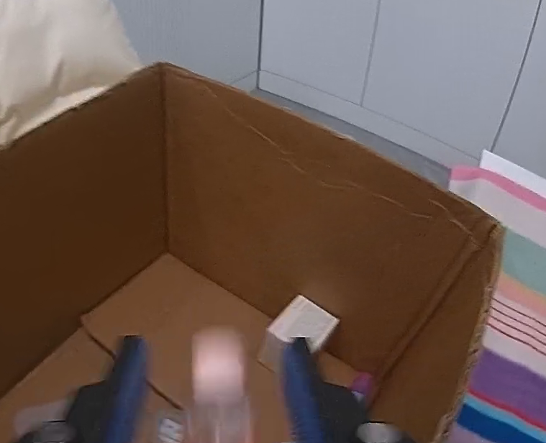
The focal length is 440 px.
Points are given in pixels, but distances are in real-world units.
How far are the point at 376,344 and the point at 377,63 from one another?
118.5 cm

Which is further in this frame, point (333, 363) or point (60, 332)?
point (333, 363)

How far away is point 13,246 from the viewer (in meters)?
0.266

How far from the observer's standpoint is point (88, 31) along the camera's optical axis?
41.6 cm

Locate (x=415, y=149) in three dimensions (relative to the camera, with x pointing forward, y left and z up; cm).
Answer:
(144.3, -49.0, 24.3)

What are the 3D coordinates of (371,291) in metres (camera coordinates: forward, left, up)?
(0.336, -0.078, -0.054)

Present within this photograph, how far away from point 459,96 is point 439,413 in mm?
1281

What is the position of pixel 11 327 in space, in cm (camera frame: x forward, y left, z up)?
(29.3, 20.2, -8.3)

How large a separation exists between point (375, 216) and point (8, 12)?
407 millimetres

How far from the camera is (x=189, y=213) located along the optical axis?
408 mm

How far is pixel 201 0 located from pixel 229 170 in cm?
105.0

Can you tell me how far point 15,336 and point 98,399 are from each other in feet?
0.928

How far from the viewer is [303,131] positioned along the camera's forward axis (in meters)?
0.290

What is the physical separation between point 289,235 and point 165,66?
165 millimetres

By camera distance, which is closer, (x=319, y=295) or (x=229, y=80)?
(x=319, y=295)

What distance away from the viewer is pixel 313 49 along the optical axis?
1.449 meters

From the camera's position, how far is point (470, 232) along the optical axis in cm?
25.6

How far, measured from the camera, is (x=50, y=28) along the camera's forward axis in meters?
0.391

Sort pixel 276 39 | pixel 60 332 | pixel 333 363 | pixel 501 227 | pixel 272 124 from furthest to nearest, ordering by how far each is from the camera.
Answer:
pixel 276 39, pixel 333 363, pixel 60 332, pixel 272 124, pixel 501 227

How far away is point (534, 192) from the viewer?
0.570 meters

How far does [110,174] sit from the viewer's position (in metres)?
0.326

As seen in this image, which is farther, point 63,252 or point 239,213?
point 239,213

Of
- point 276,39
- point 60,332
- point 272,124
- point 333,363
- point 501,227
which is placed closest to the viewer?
point 501,227
